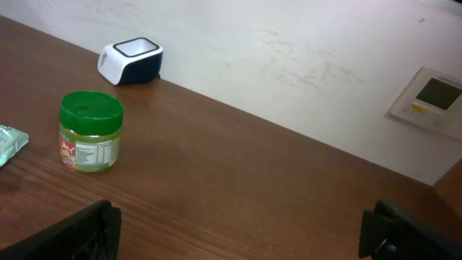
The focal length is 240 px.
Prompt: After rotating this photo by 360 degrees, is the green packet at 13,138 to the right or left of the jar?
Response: left

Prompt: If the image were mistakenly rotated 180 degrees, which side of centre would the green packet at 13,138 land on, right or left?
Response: right

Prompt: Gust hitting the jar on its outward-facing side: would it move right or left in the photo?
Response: right

